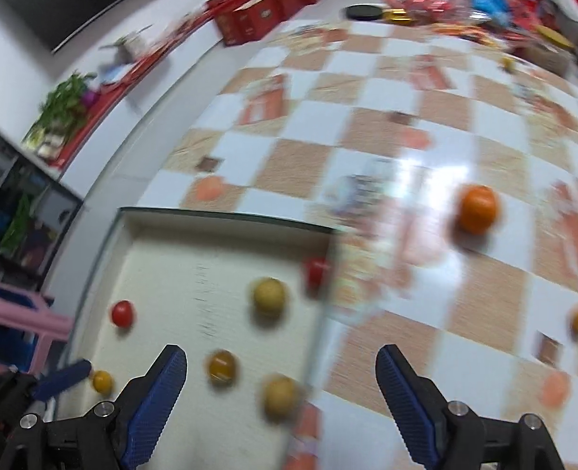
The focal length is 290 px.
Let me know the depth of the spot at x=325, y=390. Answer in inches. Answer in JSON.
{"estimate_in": 6.7}
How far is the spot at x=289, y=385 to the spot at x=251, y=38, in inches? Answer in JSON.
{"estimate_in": 83.1}
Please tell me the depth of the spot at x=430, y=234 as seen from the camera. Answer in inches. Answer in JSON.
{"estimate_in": 8.0}
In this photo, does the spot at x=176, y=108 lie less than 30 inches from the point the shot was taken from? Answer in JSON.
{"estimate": false}
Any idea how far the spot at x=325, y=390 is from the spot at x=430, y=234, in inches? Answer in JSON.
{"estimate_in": 5.4}
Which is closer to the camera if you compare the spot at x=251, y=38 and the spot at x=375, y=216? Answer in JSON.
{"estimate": "spot at x=375, y=216"}
